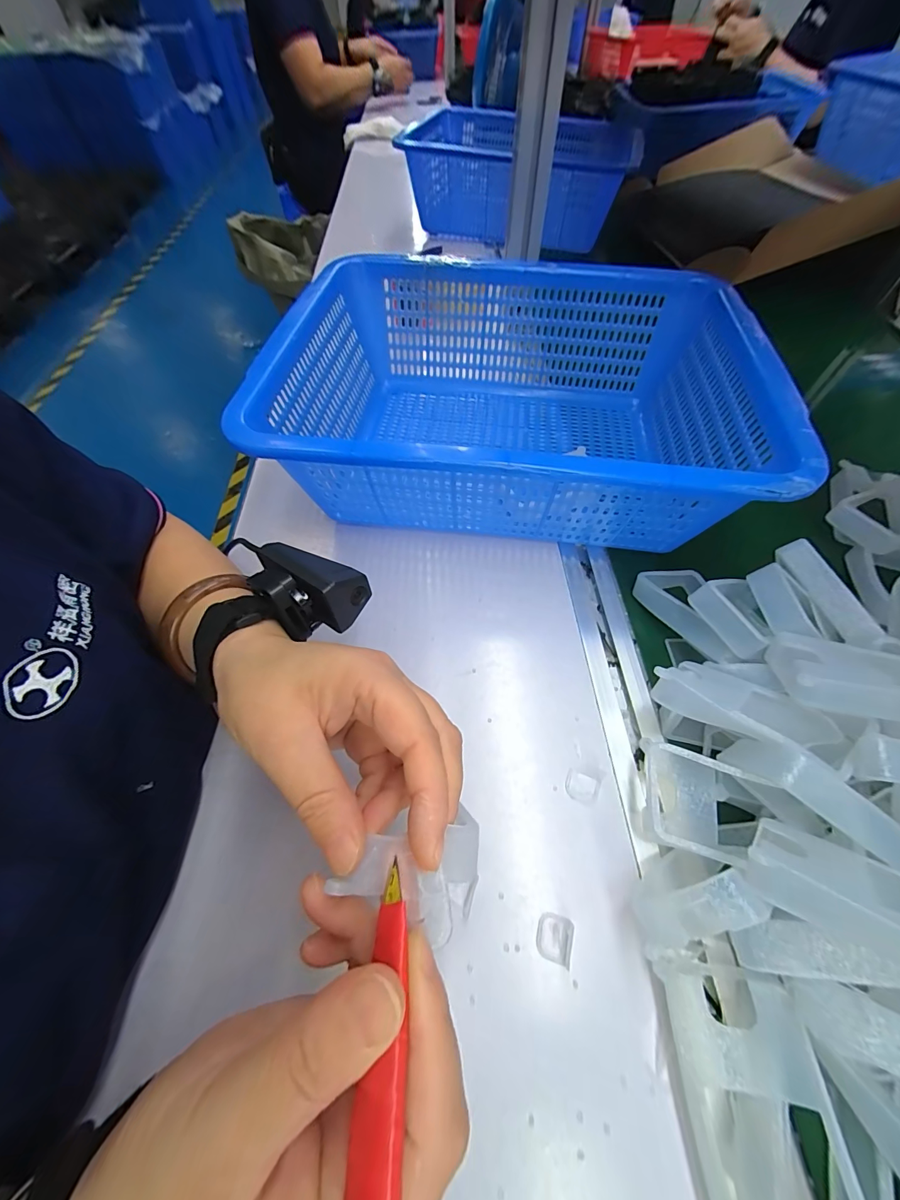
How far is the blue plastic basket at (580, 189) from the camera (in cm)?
71.8
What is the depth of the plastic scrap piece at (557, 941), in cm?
20.9
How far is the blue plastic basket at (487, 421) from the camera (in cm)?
35.5
